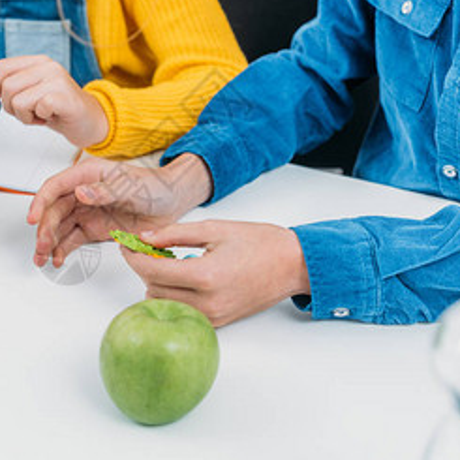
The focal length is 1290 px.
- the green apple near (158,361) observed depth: 81.1 cm
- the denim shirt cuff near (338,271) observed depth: 93.1 cm
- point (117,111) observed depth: 114.1 cm
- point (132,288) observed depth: 97.4 cm
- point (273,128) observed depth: 113.8 cm
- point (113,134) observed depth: 113.8 cm
